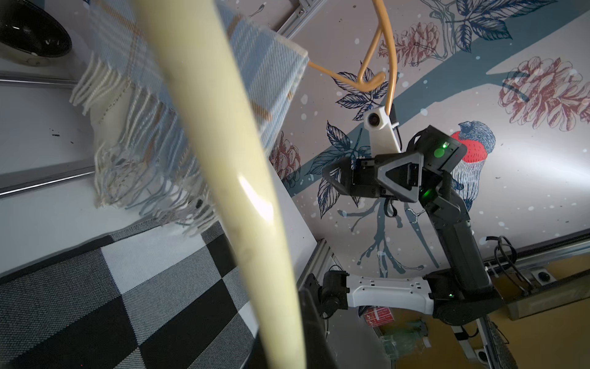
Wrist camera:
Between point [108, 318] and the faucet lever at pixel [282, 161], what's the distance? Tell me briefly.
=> I can't find the faucet lever in this picture.
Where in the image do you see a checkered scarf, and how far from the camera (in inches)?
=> [111, 303], 11.6 in
